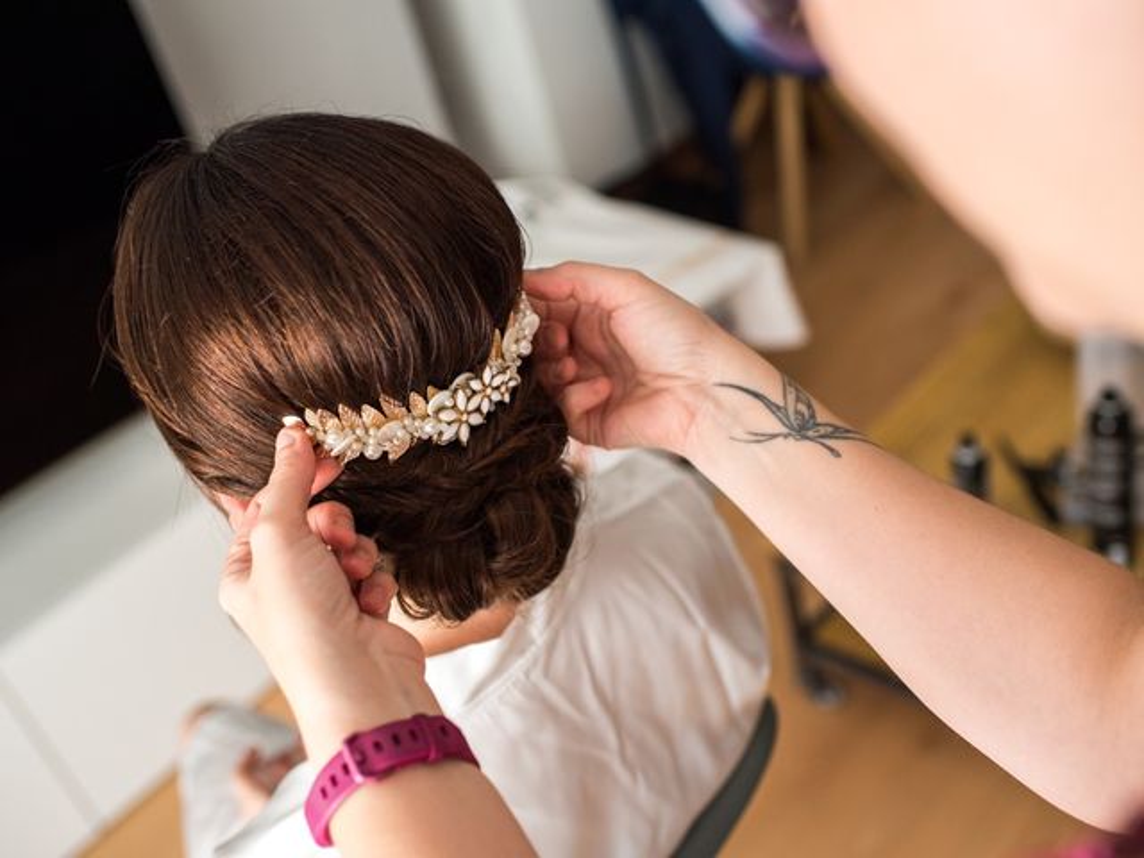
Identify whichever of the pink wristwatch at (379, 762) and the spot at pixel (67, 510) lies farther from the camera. The spot at pixel (67, 510)
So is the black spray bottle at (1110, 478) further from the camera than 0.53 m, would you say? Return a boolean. True
